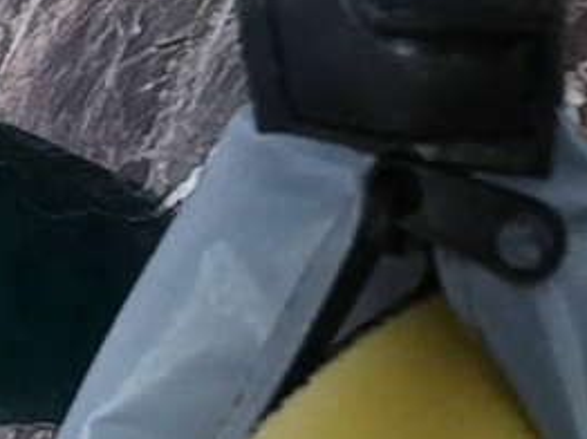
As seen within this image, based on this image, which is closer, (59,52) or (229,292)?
(229,292)

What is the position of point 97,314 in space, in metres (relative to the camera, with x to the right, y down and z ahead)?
(-0.052, 0.025, 0.198)

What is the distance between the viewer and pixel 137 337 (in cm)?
9.7

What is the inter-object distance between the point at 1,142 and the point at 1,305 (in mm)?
42

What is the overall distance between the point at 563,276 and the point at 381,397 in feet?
0.068

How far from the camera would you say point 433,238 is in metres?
0.072

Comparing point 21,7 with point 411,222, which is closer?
point 411,222

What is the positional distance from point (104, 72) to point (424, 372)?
0.776ft

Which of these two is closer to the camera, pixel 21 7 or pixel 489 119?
pixel 489 119

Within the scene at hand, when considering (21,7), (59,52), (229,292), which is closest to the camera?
(229,292)

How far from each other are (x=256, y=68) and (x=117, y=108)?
0.683 ft

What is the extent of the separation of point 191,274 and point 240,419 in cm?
1.9

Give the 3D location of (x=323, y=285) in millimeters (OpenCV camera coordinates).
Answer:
(3, 7, 82)

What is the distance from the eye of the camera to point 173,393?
0.094 m

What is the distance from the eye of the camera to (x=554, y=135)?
0.066 metres

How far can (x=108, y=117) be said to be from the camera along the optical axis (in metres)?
0.273

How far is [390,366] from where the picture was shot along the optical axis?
2.97 inches

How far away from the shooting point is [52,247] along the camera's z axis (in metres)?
0.186

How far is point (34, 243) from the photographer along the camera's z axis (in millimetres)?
181

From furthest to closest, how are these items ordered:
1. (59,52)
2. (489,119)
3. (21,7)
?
(21,7) → (59,52) → (489,119)

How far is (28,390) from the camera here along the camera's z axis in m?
0.191

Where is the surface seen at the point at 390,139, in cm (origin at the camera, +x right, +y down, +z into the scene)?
(0.9, -0.7, 7.0)
